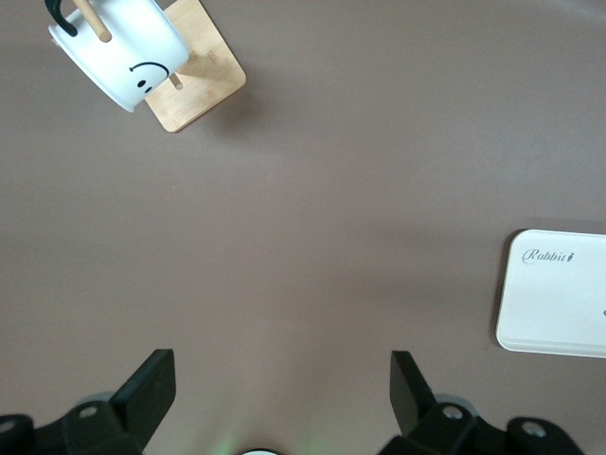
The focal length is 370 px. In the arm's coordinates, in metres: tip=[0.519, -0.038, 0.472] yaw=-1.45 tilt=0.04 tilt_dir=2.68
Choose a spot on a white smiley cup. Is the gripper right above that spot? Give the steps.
White smiley cup: pixel (144, 49)
Where the gripper would land: (306, 233)
Error right in the image ≈ -0.137 m
Error up in the image ≈ 0.209 m
Image right, in the arm's axes = (cos(yaw), sin(yaw)) = (cos(-1.45), sin(-1.45)) = (0.121, -0.993)
Image up, in the arm's axes = (-sin(yaw), cos(yaw)) = (0.993, 0.121)
Move = error right · image right + error up · image up = -0.137 · (0.121, -0.993) + 0.209 · (0.993, 0.121) = (0.191, 0.161) m
New position = tip + move = (0.519, -0.038) + (0.191, 0.161) = (0.710, 0.123) m
Length of the move = √(0.191² + 0.161²) = 0.250 m
Lined up (within 0.02 m)? 0.250 ≥ 0.02, so no
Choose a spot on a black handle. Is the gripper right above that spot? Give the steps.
Black handle: pixel (60, 18)
Where the gripper would land: (306, 233)
Error right in the image ≈ -0.191 m
Error up in the image ≈ 0.224 m
Image right, in the arm's axes = (cos(yaw), sin(yaw)) = (cos(-1.45), sin(-1.45)) = (0.121, -0.993)
Image up, in the arm's axes = (-sin(yaw), cos(yaw)) = (0.993, 0.121)
Move = error right · image right + error up · image up = -0.191 · (0.121, -0.993) + 0.224 · (0.993, 0.121) = (0.199, 0.217) m
New position = tip + move = (0.519, -0.038) + (0.199, 0.217) = (0.718, 0.179) m
Length of the move = √(0.199² + 0.217²) = 0.294 m
Lined up (within 0.02 m)? 0.294 ≥ 0.02, so no
